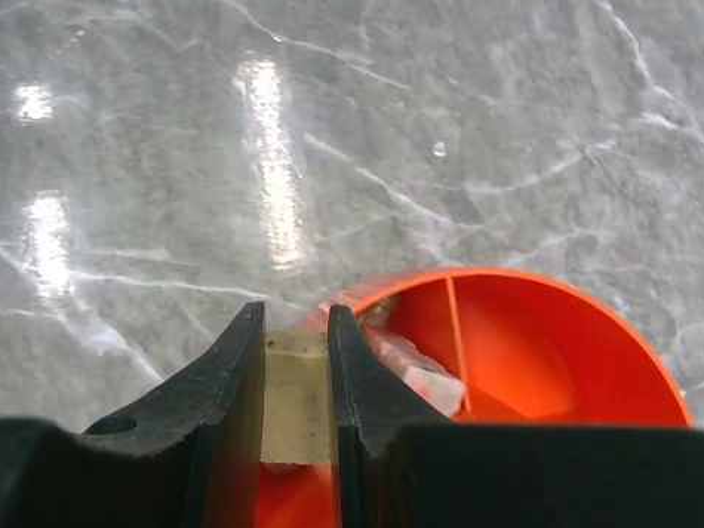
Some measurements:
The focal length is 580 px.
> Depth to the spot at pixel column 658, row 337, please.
Approximately 0.302 meters.
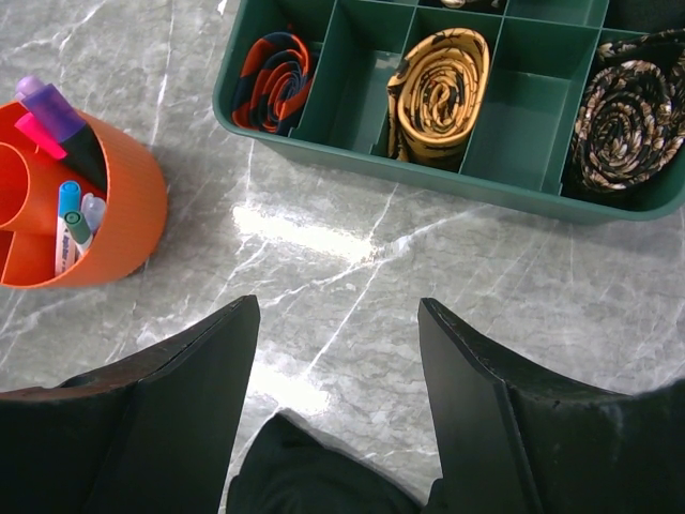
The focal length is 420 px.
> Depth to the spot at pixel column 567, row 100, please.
Approximately 0.316 meters.
